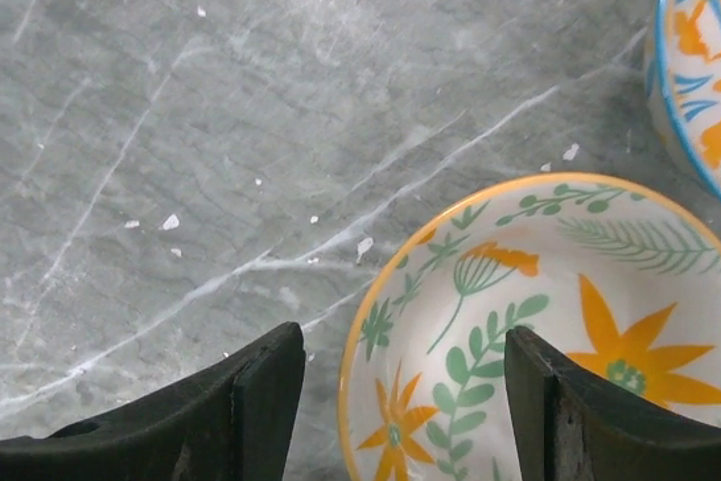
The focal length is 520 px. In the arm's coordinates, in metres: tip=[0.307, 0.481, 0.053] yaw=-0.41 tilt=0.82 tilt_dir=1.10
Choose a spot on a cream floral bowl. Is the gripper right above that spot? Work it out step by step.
Cream floral bowl: at (588, 259)
Going straight down, the gripper lands at: (411, 326)
Offset right in the picture ~ 0.059 m
Offset up in the picture ~ 0.019 m
Picture right, in the arm's axes = (cos(yaw), sin(yaw)) = (cos(-0.41), sin(-0.41)) = (0.917, -0.399)
Picture up, in the arm's axes = (-sin(yaw), cos(yaw)) = (0.399, 0.917)
Move = offset right * picture right + offset up * picture up = 0.059 * (0.917, -0.399) + 0.019 * (0.399, 0.917) = (0.062, -0.006) m
New position = tip + move = (0.307, 0.481) + (0.062, -0.006) = (0.369, 0.475) m
Distance to move = sqrt(0.062**2 + (-0.006)**2) = 0.062 m
Lined up (within 0.02 m)? 0.062 >= 0.02, so no
